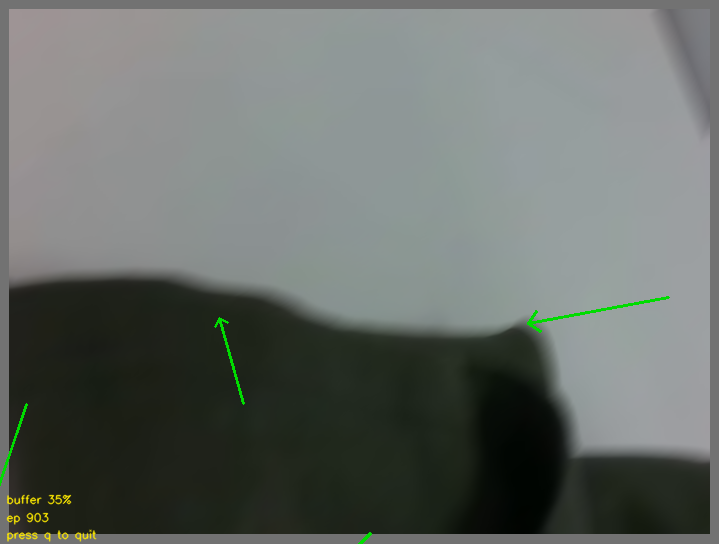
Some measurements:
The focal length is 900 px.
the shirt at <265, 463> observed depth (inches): 7.2
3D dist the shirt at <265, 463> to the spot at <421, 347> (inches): 2.5
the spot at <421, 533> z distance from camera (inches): 8.3
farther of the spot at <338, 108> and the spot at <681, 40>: spot at <681, 40>
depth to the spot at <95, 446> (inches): 6.6
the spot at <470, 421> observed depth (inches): 9.3
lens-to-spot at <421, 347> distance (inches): 9.2
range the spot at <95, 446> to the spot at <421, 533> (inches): 3.2
